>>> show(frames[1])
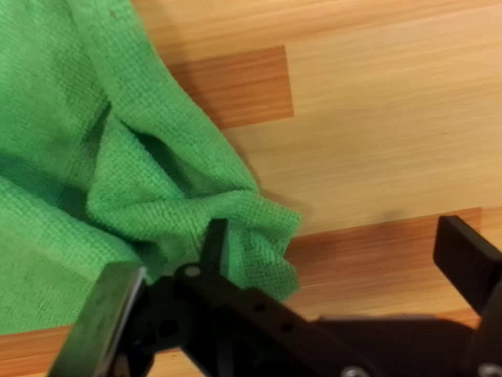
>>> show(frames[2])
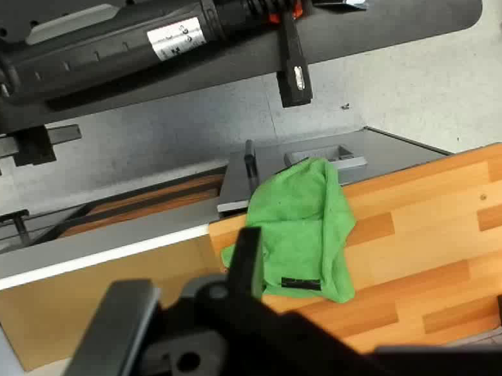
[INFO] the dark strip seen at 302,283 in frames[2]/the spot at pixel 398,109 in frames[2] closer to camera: The dark strip seen at 302,283 in frames[2].
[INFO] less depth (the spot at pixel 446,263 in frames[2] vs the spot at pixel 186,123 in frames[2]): The spot at pixel 446,263 in frames[2].
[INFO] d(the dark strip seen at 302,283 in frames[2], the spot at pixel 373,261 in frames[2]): 9.7cm.
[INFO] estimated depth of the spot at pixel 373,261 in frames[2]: 57.9cm.
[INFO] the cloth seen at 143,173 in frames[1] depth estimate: 15.8cm.
